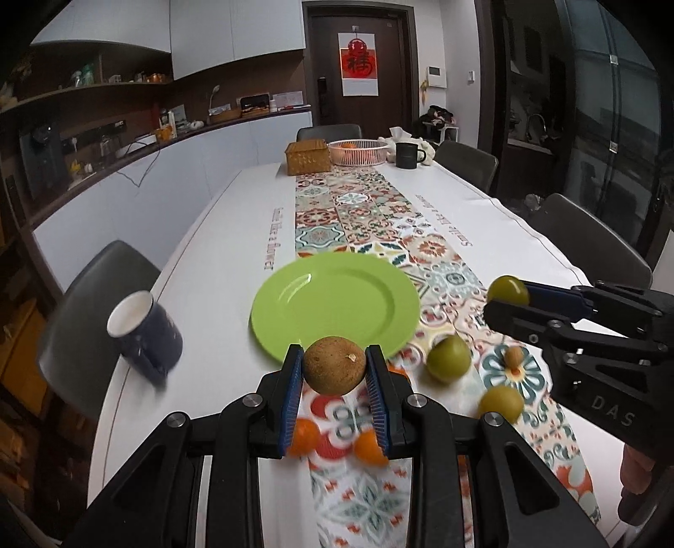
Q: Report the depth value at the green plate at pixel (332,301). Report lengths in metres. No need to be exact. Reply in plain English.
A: Relative to the camera, the green plate at pixel (332,301) sits at a depth of 0.36 metres.
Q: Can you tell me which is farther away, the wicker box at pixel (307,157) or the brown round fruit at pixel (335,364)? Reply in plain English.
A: Between the brown round fruit at pixel (335,364) and the wicker box at pixel (307,157), the one that lies farther from the camera is the wicker box.
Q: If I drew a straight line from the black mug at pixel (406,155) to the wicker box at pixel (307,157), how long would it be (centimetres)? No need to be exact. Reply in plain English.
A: A string stretched from the black mug at pixel (406,155) to the wicker box at pixel (307,157) would measure 37 centimetres.
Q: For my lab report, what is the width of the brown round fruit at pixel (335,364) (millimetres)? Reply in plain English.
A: The brown round fruit at pixel (335,364) is roughly 25 millimetres across.
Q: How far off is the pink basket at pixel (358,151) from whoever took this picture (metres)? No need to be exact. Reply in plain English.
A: Looking through the camera, the pink basket at pixel (358,151) is about 0.89 metres away.
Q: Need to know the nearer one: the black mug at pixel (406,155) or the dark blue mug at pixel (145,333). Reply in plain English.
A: Between the black mug at pixel (406,155) and the dark blue mug at pixel (145,333), the one closer to the camera is the dark blue mug.
